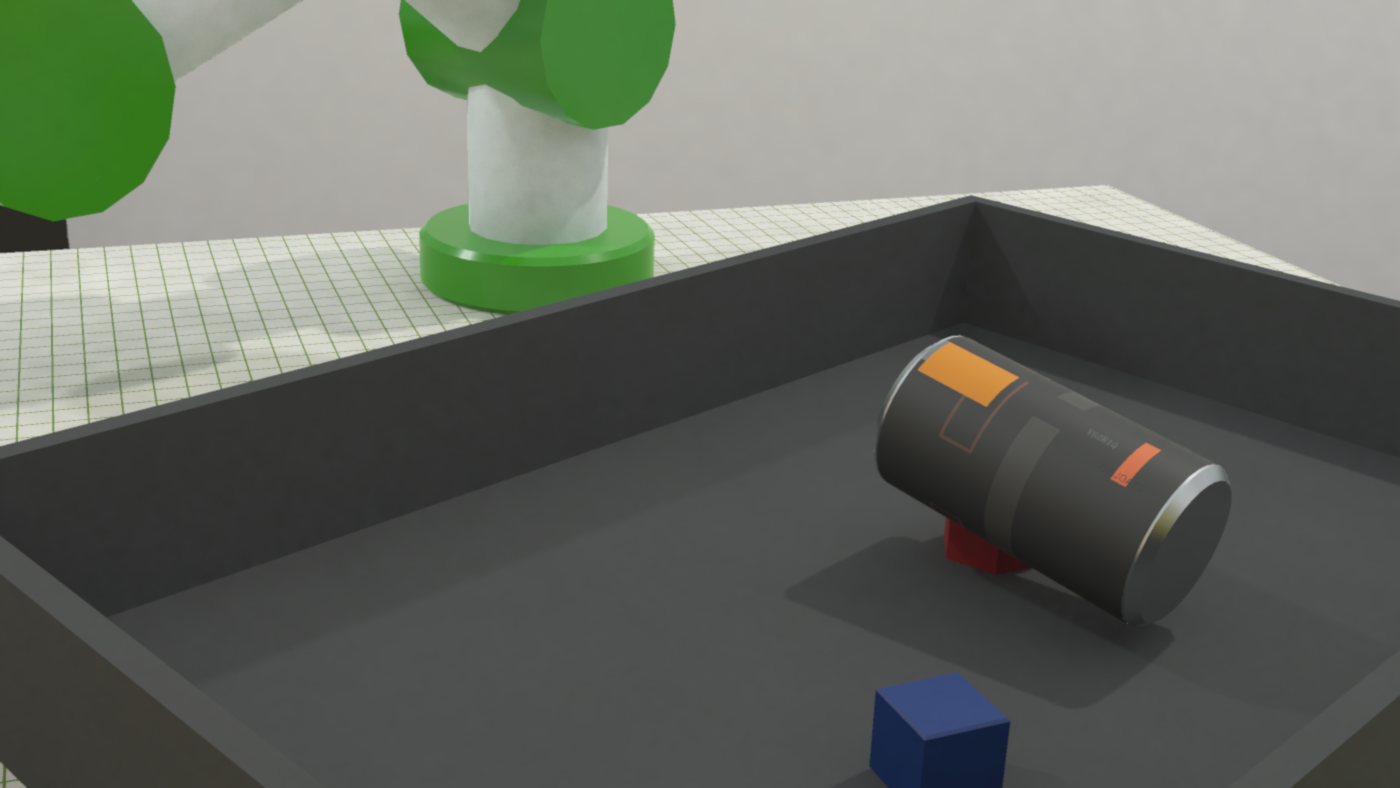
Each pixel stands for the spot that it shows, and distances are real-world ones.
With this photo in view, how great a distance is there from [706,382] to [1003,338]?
0.210 meters

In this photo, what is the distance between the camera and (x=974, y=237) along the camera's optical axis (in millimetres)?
933

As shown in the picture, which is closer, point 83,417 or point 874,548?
point 874,548

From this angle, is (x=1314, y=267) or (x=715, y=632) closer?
(x=715, y=632)

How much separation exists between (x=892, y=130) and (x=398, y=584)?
297.0 centimetres

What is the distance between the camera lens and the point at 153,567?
611 mm

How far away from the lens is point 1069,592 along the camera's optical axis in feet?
2.124

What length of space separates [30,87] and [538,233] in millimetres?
315

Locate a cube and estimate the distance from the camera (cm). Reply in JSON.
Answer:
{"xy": [938, 735], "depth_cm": 49.5}

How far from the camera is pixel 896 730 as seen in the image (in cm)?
50.9

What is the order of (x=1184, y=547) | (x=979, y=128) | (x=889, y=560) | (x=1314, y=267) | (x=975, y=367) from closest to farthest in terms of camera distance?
(x=1184, y=547) < (x=975, y=367) < (x=889, y=560) < (x=979, y=128) < (x=1314, y=267)

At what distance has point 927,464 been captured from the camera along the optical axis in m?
0.623

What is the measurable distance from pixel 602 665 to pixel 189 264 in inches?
21.40

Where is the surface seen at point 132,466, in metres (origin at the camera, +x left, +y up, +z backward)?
(0.204, -0.026, -0.593)

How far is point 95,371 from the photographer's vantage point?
84.1cm

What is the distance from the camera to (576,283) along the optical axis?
0.941 metres

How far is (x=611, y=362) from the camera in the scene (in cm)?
75.4

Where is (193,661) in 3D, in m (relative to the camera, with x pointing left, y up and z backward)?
(0.177, -0.094, -0.576)
